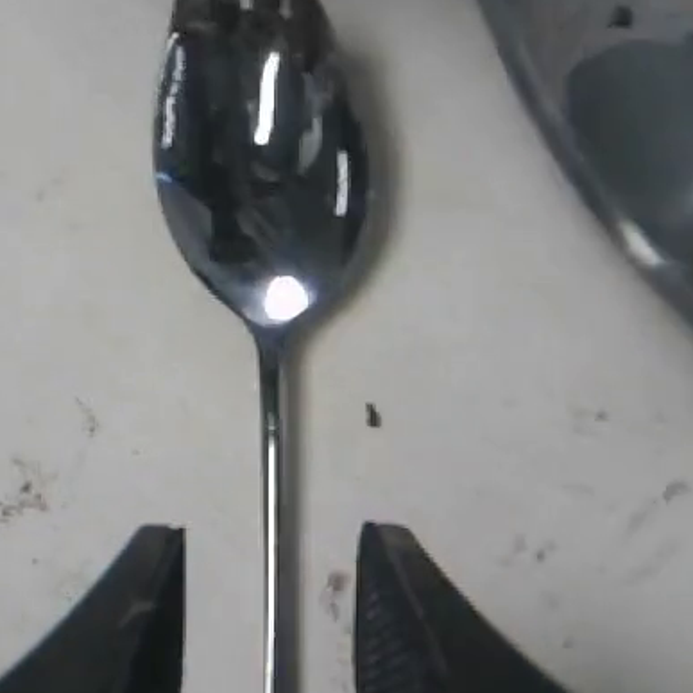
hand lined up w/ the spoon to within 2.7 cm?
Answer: no
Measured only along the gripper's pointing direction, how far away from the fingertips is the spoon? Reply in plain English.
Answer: Ignoring sideways offset, the spoon is ahead of the fingertips along the gripper's axis by 5.0 cm.
